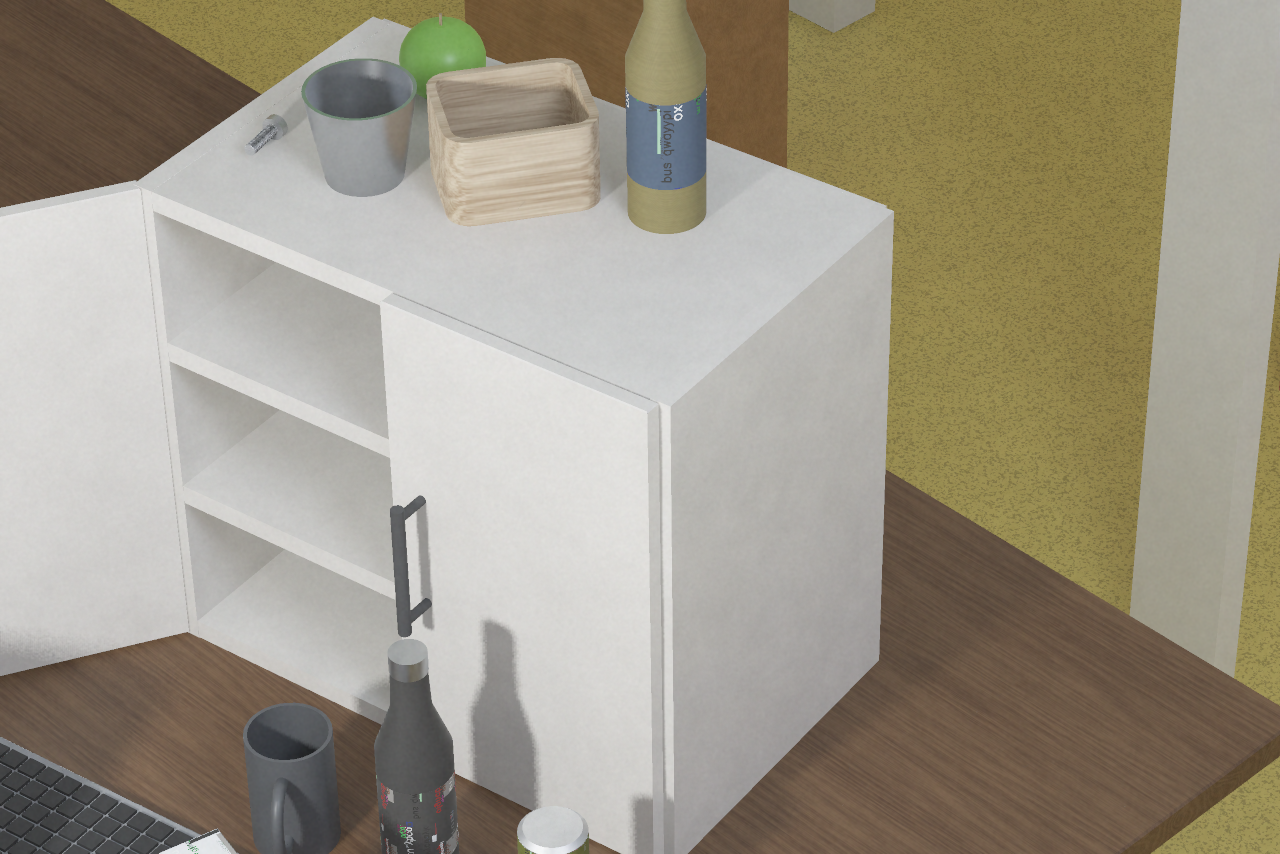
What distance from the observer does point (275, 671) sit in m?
3.196

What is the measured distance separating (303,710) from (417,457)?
0.781ft

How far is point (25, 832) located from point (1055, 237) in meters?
2.071

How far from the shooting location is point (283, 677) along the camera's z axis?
10.479 feet

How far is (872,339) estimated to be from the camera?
297.6 cm

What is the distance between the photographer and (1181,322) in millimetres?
3782

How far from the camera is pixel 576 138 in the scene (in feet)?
9.493

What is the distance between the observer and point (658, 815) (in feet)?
9.768

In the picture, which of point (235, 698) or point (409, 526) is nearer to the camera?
point (409, 526)

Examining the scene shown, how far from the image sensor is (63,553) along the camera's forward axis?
123.79 inches

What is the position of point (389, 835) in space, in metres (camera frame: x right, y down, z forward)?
(-0.192, 0.313, 2.949)

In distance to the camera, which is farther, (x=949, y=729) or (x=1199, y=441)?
(x=1199, y=441)

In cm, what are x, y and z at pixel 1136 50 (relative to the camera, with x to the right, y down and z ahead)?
(65.7, -49.8, 509.8)

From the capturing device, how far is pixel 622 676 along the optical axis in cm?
290.3

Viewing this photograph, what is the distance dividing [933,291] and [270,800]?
1.863 metres

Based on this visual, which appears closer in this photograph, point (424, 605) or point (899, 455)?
point (424, 605)

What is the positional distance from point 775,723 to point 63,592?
59.8 cm

